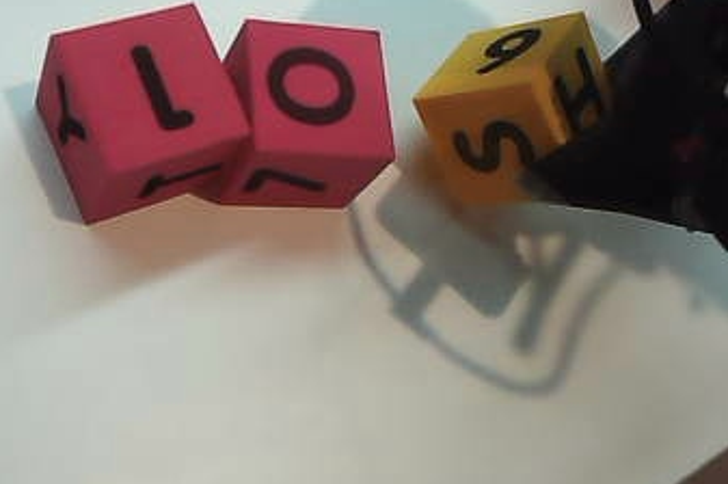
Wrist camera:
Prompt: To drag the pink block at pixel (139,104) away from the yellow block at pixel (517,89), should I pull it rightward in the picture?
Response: no

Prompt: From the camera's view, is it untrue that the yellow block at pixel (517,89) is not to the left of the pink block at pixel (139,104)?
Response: no

